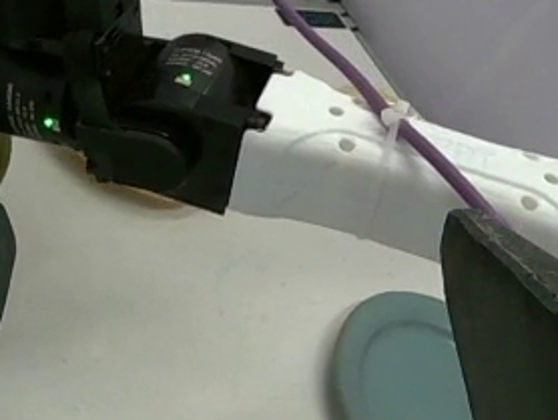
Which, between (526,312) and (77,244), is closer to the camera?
(526,312)

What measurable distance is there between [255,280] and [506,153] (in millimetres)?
367

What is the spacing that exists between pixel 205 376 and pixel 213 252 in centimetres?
12.2

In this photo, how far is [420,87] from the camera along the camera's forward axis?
41.43 inches

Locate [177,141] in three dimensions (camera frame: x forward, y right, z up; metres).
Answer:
(0.355, -0.046, 0.031)

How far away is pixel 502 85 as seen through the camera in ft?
3.129

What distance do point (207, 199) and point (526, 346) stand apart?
0.917 ft

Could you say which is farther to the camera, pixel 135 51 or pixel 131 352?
pixel 131 352

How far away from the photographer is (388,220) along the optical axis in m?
0.373

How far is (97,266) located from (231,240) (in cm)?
13.5

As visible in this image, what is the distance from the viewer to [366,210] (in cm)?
37.1

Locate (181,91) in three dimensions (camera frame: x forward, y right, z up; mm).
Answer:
(357, -45, 54)

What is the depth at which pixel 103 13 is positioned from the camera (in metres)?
0.346

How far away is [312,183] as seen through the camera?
36.6 centimetres

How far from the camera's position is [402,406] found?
683 millimetres

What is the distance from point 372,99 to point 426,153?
0.042 meters

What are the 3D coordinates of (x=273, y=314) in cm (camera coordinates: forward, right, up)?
(69.3, -0.5, -8.9)

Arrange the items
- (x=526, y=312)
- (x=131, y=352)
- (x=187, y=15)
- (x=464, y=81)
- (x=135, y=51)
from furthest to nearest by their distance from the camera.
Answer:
(x=464, y=81) > (x=187, y=15) > (x=131, y=352) > (x=135, y=51) > (x=526, y=312)

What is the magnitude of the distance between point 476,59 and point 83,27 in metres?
0.720

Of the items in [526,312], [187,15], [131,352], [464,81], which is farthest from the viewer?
[464,81]

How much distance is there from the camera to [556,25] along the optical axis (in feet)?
2.907

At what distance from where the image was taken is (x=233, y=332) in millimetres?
661
